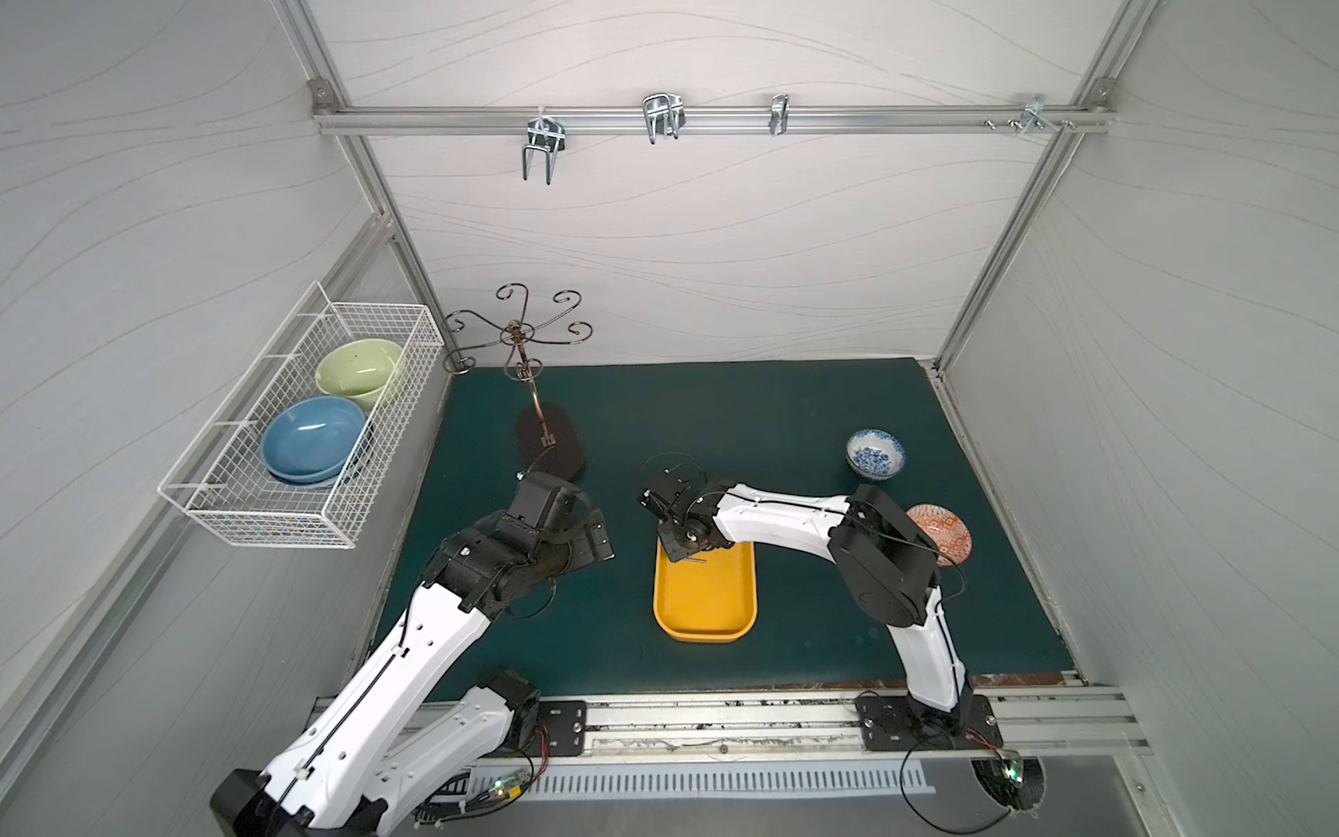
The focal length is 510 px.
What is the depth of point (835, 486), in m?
1.10
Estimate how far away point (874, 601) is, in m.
0.53
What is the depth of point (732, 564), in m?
0.91
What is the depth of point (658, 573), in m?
0.84
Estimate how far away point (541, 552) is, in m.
0.57
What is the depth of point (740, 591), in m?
0.88
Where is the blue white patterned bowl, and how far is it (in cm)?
(876, 455), 105.8 cm
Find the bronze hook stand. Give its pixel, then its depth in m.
(550, 442), 1.072 m
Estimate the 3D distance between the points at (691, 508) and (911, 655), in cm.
31.5
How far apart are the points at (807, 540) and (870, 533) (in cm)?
8.1
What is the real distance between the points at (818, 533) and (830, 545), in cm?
2.8
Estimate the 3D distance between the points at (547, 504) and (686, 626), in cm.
42.7
